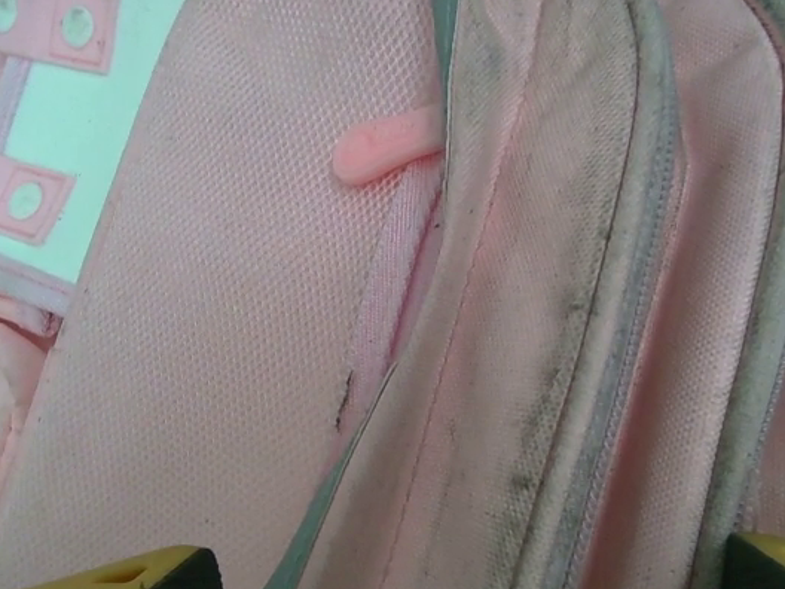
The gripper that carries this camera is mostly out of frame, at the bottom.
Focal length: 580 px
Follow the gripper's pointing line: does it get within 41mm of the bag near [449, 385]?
Yes
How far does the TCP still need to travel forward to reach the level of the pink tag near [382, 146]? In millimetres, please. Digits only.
55
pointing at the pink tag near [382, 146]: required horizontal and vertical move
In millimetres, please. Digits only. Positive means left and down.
(+16, -58)
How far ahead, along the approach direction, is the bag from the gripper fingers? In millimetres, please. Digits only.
24
